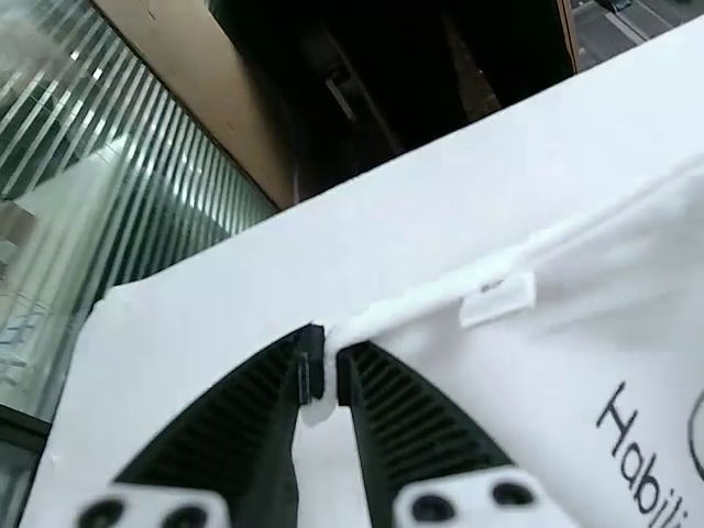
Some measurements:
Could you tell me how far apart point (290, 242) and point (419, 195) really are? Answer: Best guess: 6.1 inches.
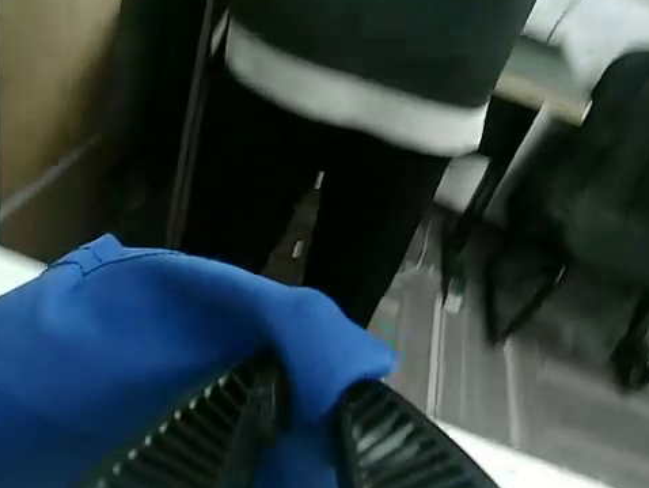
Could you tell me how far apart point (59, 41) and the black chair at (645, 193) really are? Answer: Best guess: 67.0 inches.
